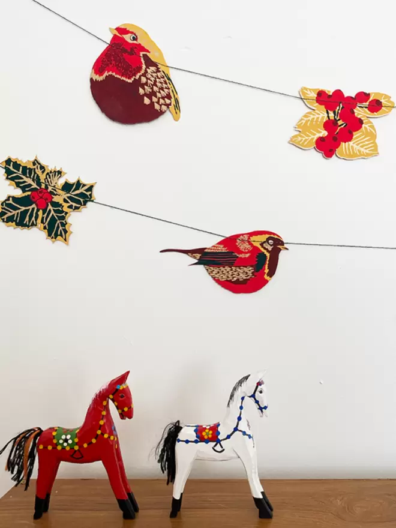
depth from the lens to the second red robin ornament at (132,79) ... 89.6cm
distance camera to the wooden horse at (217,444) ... 79.0cm
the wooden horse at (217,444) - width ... 15.6cm
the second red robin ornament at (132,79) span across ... 10.9cm
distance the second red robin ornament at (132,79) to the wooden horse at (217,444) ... 49.5cm
